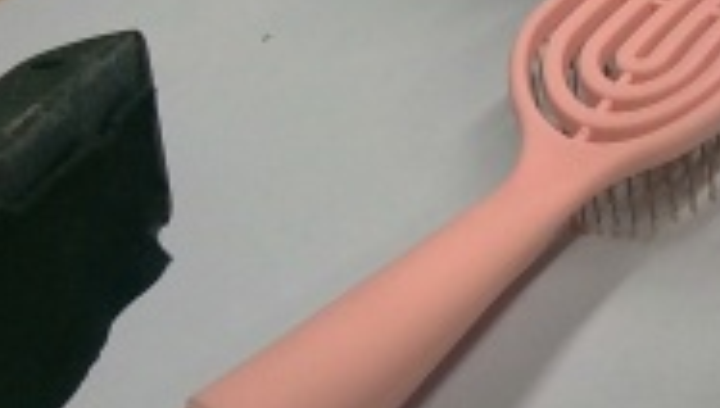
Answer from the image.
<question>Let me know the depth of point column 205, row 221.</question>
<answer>That's 25.4 centimeters.</answer>
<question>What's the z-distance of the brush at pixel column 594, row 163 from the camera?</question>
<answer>About 19.1 centimeters from the camera.</answer>
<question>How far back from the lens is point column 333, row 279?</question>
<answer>22.5 centimeters from the camera.</answer>
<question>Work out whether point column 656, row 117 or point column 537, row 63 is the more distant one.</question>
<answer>Farther: point column 537, row 63</answer>
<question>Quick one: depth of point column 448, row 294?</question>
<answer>Its depth is about 17.3 centimeters.</answer>
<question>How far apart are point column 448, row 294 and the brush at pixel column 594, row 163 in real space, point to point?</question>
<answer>Around 4.9 centimeters, point to point.</answer>
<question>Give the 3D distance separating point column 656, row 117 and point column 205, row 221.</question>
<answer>My estimate is 13.2 centimeters.</answer>
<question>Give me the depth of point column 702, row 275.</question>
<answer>Close to 19.4 centimeters.</answer>
